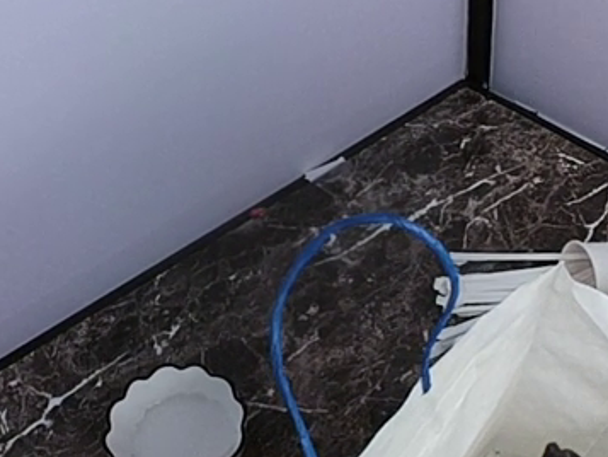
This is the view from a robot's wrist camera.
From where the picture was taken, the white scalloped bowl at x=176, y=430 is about 54.5 centimetres away.
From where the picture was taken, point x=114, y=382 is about 60.5 centimetres away.
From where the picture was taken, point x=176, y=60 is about 60.5 centimetres away.
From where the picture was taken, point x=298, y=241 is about 71.8 centimetres away.
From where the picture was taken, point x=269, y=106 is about 72.0 centimetres away.
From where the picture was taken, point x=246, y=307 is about 65.8 centimetres away.
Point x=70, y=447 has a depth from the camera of 55.2 centimetres.
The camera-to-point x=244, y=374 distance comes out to 59.7 centimetres.
